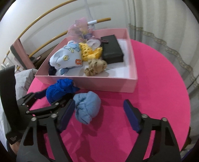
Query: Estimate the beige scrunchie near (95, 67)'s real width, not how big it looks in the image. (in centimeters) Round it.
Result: 4 cm, roughly.
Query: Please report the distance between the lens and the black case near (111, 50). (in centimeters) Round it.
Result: The camera is 19 cm from the black case near (111, 50).
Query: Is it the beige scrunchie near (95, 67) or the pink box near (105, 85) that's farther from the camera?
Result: Looks like the beige scrunchie.
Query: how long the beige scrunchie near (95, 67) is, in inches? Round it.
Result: I'd guess 2 in.
